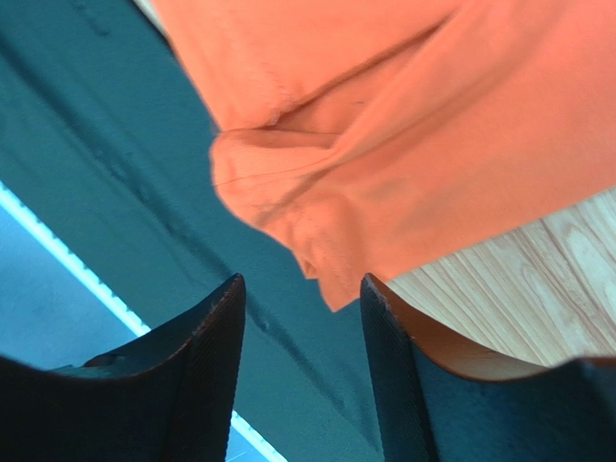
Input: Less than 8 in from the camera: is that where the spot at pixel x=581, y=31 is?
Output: Yes.
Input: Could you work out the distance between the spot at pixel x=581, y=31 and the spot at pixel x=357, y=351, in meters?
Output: Best guess: 0.154 m.
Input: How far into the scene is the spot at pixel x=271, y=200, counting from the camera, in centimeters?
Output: The camera is 14.8 cm from the spot at pixel x=271, y=200.
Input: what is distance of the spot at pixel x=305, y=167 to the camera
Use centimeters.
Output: 14.0 cm.
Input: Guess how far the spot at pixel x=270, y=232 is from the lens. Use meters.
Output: I'd estimate 0.169 m.
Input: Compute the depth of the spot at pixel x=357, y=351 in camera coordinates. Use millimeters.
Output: Its depth is about 203 mm.
